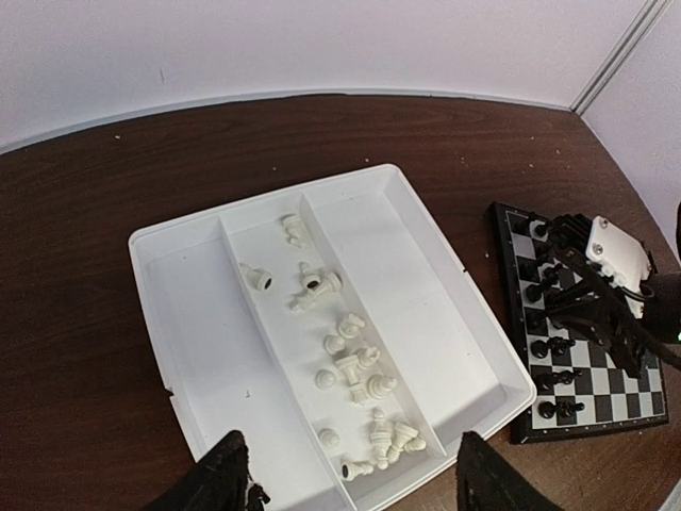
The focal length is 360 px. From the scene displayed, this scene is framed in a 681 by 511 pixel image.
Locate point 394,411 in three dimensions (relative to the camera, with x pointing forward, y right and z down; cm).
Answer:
(28.0, 3.7, 12.1)

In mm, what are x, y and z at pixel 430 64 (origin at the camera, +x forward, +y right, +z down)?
(509, 131, -327)

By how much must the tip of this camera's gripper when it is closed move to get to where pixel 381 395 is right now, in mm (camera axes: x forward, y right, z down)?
(186, 25, 52)

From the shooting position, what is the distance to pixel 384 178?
0.37m

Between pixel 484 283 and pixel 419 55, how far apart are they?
369 millimetres

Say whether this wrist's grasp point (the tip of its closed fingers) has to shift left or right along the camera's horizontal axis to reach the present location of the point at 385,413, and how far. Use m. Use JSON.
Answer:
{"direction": "right", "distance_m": 0.029}

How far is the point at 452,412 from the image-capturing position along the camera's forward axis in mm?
289

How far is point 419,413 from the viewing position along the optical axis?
10.22 inches

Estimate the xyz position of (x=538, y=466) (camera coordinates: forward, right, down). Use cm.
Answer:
(28.0, 18.6, 19.7)

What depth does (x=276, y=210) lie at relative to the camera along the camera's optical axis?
1.079 feet

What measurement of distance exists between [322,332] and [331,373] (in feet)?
0.12

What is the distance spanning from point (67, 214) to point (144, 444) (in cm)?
24.7

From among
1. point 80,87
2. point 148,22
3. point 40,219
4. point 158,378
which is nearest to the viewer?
point 158,378

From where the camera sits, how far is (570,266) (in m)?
0.23

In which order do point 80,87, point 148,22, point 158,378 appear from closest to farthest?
point 158,378
point 148,22
point 80,87

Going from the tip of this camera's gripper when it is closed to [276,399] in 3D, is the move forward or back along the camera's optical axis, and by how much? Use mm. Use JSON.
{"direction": "forward", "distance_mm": 170}

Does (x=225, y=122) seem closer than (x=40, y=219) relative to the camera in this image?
No

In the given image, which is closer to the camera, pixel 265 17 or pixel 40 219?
pixel 40 219

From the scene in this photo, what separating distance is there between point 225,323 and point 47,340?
0.17 metres

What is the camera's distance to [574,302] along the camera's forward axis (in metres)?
0.28

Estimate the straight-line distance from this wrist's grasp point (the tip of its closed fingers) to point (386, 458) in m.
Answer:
0.20

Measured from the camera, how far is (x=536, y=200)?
46.0 cm

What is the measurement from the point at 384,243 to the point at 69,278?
314mm

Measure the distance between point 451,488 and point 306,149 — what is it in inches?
15.04

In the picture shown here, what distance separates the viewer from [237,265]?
28.4 cm

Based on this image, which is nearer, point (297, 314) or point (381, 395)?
point (381, 395)

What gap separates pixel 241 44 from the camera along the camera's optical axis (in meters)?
0.38
